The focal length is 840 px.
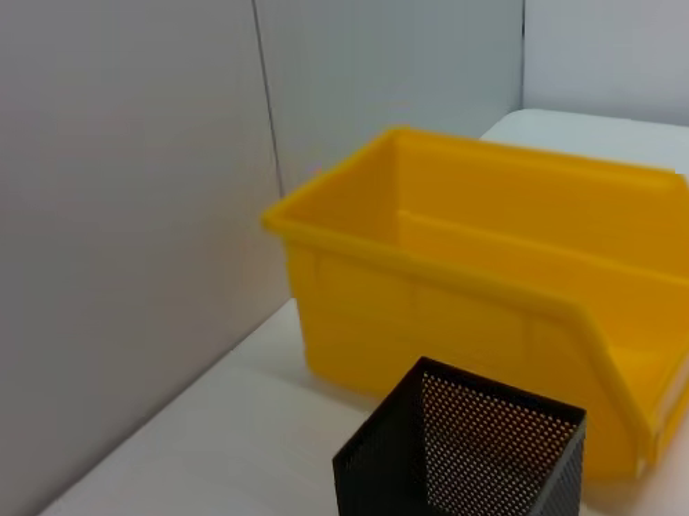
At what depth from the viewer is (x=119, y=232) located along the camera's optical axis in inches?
17.76

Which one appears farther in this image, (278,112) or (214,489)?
(278,112)

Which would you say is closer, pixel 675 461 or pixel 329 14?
pixel 675 461

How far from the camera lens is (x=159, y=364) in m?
0.501

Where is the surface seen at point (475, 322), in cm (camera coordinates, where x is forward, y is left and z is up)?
(41.1, -6.3, -3.1)

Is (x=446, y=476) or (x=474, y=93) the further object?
(x=474, y=93)

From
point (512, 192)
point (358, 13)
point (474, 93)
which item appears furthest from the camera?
point (474, 93)

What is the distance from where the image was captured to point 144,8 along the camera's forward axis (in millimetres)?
431

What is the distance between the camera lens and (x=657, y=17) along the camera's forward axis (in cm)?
78.5

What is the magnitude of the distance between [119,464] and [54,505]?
40mm

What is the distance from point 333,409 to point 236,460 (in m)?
0.065

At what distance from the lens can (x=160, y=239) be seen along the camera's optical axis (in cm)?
47.8

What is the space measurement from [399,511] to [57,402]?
22.3 cm

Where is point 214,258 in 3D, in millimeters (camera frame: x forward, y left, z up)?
(520, 81, 0)

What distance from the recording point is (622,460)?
1.317ft

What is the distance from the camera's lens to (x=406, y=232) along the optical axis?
22.35 inches

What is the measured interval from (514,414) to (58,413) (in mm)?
244

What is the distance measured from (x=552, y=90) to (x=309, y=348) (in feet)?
1.586

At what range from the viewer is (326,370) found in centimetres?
50.9

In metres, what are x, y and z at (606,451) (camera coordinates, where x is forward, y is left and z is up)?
(0.404, -0.123, -0.091)

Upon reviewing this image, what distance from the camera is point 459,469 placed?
0.377 meters

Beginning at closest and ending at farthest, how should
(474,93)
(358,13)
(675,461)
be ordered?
(675,461) → (358,13) → (474,93)

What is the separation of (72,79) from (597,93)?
0.588 m
